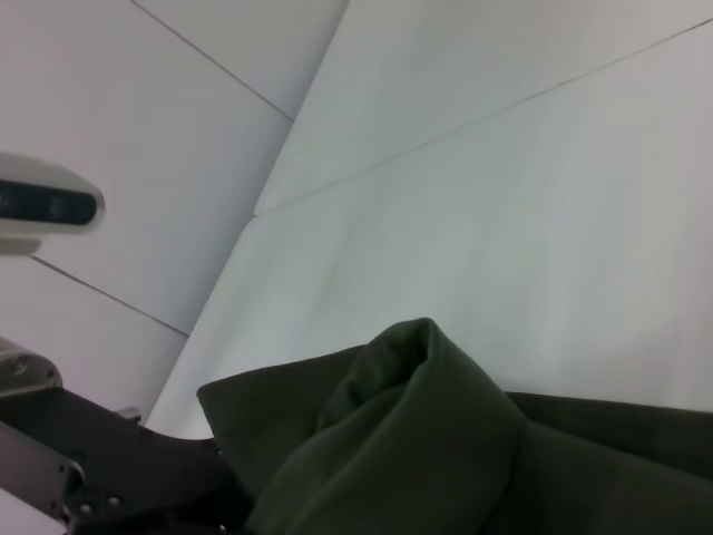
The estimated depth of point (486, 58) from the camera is 67.9 cm.
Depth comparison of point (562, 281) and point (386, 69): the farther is point (386, 69).
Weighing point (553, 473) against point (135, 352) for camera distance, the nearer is point (553, 473).
